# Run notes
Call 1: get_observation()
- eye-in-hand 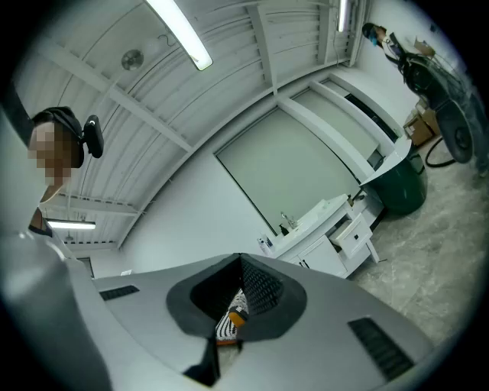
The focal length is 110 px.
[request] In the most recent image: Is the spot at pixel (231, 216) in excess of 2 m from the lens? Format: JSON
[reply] {"result": false}
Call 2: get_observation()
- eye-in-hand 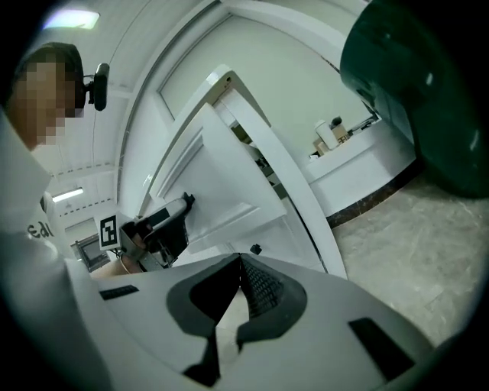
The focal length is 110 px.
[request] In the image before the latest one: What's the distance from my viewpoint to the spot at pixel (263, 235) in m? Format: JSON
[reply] {"result_m": 1.31}
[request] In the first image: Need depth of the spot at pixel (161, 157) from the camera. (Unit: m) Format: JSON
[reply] {"result_m": 1.71}
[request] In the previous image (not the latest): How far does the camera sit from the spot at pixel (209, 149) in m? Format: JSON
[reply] {"result_m": 1.91}
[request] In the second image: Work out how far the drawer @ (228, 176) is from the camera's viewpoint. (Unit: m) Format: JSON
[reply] {"result_m": 0.18}
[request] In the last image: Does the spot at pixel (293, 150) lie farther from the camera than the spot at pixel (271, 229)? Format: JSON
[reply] {"result": true}
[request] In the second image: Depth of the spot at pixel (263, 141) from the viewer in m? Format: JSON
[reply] {"result_m": 0.25}
